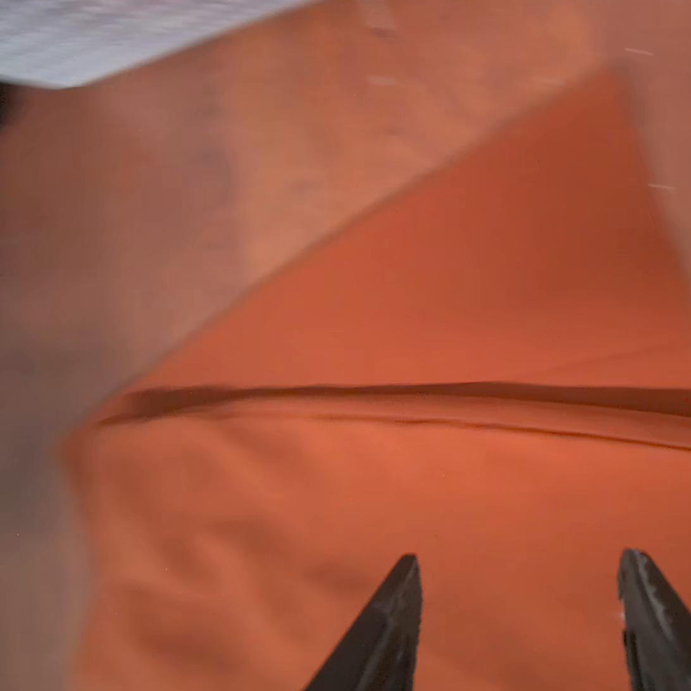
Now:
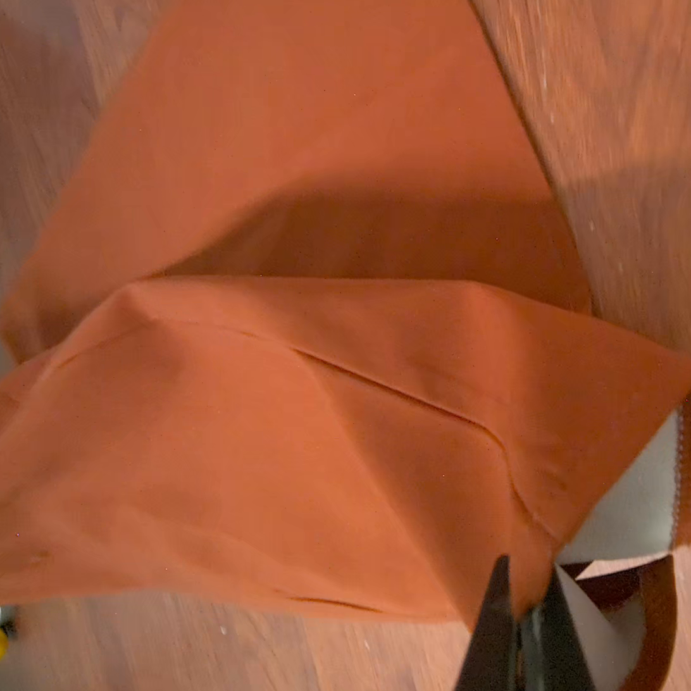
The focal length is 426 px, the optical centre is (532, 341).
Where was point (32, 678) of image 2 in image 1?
out of view
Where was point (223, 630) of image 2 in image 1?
out of view
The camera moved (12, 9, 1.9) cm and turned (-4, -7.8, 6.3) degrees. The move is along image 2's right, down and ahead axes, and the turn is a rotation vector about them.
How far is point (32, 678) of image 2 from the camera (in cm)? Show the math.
In image 1: out of view, so can't triangulate
Depth ~ 35.6 cm
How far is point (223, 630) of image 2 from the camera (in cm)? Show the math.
In image 1: out of view, so can't triangulate
Depth ~ 25.9 cm
